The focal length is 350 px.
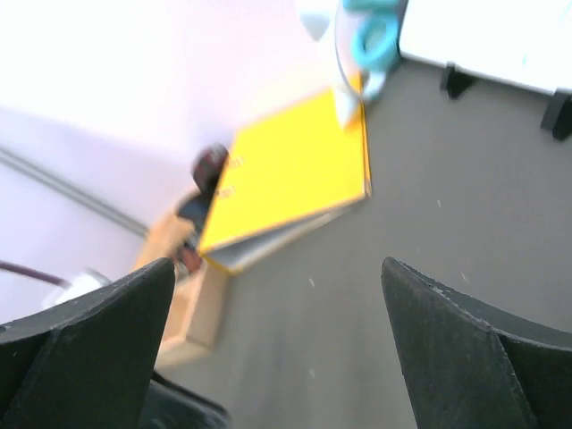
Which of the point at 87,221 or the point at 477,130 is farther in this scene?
the point at 87,221

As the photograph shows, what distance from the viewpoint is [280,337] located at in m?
0.41

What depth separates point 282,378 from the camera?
0.37 metres

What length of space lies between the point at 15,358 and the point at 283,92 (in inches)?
26.58

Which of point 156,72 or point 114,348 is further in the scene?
point 156,72

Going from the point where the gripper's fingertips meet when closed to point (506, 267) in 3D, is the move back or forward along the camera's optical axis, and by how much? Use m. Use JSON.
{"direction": "forward", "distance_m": 0.108}

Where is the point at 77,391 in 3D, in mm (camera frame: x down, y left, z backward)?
(39, 47, -79)

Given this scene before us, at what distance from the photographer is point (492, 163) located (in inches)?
12.41

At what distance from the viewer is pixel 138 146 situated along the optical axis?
815mm

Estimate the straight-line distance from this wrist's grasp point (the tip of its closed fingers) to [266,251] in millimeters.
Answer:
387

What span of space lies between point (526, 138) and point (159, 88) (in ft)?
2.09

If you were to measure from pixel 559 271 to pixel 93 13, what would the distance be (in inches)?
29.23

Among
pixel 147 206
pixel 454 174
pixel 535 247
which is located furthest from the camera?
pixel 147 206

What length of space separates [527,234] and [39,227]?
99.1 cm

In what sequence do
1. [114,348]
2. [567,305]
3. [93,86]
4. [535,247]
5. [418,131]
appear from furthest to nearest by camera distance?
[93,86] → [418,131] → [535,247] → [567,305] → [114,348]

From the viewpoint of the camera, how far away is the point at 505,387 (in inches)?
2.68

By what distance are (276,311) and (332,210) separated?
0.15 meters

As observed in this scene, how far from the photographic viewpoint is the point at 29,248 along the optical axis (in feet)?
2.70

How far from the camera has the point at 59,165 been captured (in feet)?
2.91

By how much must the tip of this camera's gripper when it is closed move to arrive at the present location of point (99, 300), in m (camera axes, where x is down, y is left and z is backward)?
(0.002, 0.047, 0.055)

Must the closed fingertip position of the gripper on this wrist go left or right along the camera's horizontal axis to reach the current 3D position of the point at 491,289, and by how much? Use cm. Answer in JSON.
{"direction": "right", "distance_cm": 15.6}

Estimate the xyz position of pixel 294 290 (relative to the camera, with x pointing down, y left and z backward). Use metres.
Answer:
(0.091, -0.011, -0.437)

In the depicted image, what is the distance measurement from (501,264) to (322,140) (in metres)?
0.34

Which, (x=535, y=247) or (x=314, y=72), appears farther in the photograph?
(x=314, y=72)

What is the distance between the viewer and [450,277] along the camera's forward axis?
287 mm

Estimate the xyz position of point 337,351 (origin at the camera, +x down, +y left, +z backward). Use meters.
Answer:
(0.128, -0.049, -0.334)

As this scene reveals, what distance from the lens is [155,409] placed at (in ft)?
0.82
